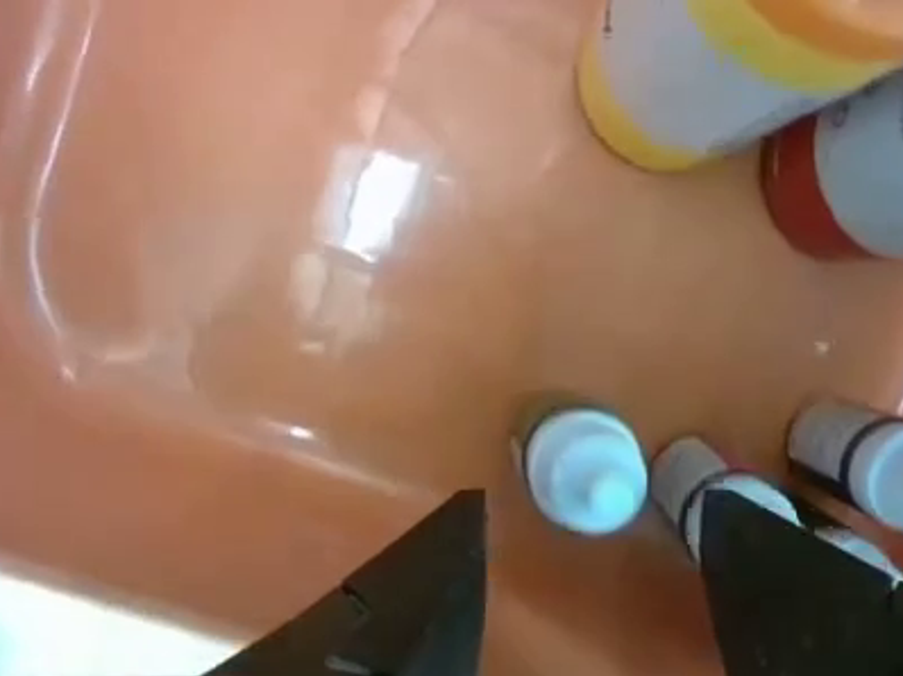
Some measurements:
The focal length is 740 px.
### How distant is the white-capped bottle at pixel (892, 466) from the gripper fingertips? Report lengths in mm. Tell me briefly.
About 49 mm straight-line.

